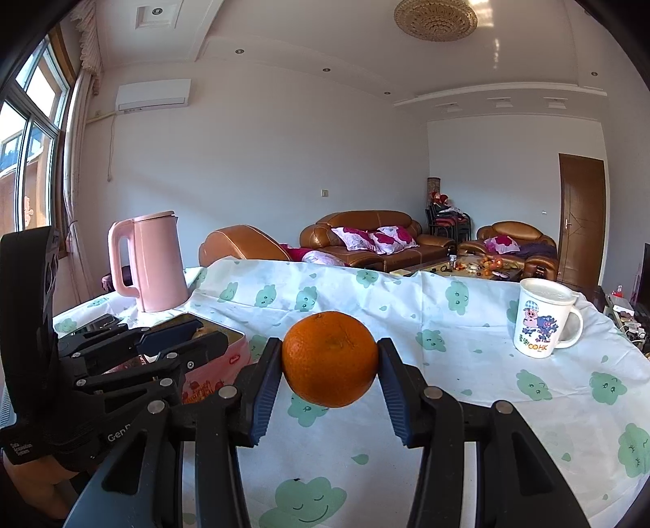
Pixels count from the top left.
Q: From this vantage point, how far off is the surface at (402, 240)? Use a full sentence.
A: The surface at (402, 240) appears at a camera distance of 3.070 m.
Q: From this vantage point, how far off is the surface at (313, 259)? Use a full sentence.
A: The surface at (313, 259) appears at a camera distance of 1.575 m.
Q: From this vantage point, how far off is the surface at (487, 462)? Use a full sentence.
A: The surface at (487, 462) appears at a camera distance of 0.047 m.
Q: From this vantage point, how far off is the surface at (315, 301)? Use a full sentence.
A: The surface at (315, 301) appears at a camera distance of 0.470 m.
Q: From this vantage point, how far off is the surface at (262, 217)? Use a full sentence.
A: The surface at (262, 217) appears at a camera distance of 2.645 m.
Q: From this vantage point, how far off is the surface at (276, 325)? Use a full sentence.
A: The surface at (276, 325) appears at a camera distance of 0.408 m.
